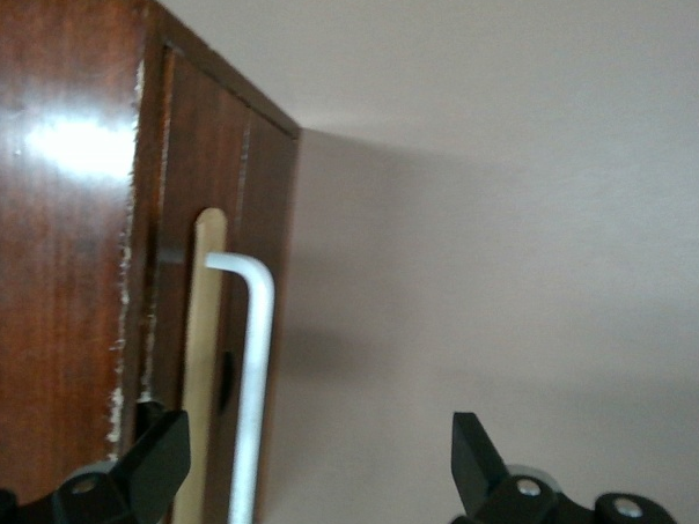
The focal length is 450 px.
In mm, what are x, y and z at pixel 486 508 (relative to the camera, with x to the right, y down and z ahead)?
(30, 53, 96)

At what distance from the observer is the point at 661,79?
1.030ft

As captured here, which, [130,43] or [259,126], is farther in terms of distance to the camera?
[259,126]

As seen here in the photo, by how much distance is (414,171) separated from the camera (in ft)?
1.13

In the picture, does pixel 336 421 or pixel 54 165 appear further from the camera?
pixel 336 421

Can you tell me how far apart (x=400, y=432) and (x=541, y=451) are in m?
0.11

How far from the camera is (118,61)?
15.2cm

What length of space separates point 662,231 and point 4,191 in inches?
15.15

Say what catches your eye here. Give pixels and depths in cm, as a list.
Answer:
- white handle (250, 389): 21.7 cm
- drawer (206, 367): 22.2 cm

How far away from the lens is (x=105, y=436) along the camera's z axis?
0.16 meters

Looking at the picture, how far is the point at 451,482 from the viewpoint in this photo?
356 millimetres

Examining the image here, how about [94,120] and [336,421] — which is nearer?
[94,120]

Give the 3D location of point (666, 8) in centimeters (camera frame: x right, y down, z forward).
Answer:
(21.9, -17.5, 31.1)

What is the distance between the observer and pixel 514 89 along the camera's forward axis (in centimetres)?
33.0

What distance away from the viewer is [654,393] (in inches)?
12.87

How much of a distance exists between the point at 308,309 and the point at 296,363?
1.85 inches

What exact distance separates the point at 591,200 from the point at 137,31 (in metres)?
0.31

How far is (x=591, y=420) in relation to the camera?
335 mm
